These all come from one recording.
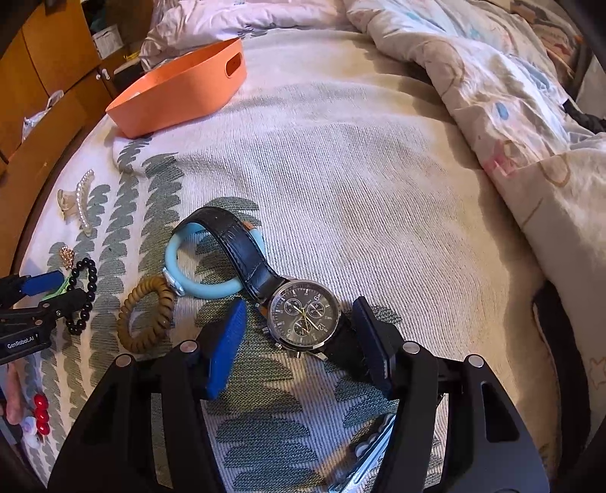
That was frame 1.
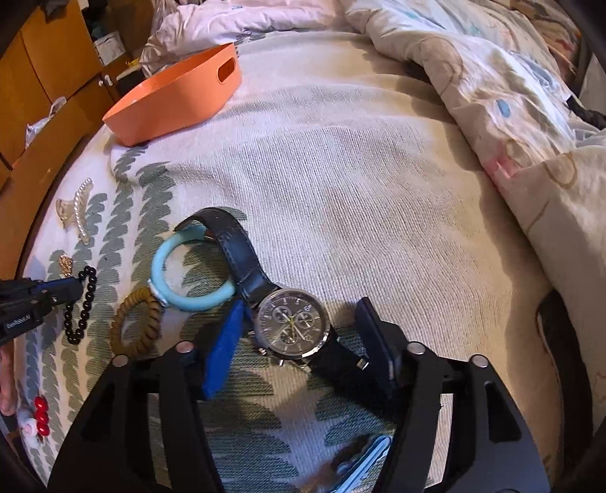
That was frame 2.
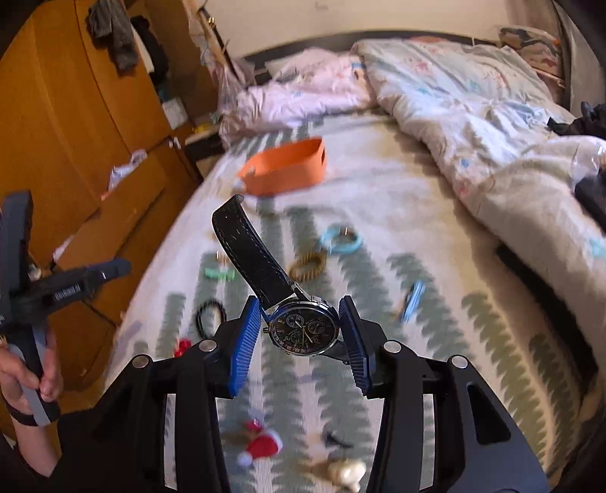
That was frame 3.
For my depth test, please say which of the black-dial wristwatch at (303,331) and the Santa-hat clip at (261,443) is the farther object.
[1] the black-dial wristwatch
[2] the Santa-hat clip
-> [2]
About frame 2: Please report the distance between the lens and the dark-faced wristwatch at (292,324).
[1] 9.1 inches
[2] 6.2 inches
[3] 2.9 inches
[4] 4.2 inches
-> [4]
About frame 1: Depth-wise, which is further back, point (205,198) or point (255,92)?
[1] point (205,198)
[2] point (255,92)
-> [2]
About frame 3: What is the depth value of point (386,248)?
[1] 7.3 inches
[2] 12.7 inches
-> [2]
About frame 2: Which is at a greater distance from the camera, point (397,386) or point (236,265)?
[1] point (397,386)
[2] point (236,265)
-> [2]
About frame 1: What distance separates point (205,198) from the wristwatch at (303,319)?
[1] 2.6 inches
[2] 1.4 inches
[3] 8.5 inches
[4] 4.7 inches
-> [4]
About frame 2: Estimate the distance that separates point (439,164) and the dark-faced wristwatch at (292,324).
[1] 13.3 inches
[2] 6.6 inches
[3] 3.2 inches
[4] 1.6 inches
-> [2]
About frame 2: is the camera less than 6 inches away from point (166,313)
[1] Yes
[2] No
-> [1]
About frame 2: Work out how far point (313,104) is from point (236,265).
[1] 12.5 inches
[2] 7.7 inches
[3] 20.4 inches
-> [2]
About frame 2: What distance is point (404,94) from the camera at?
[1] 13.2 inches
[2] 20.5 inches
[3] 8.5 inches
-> [3]
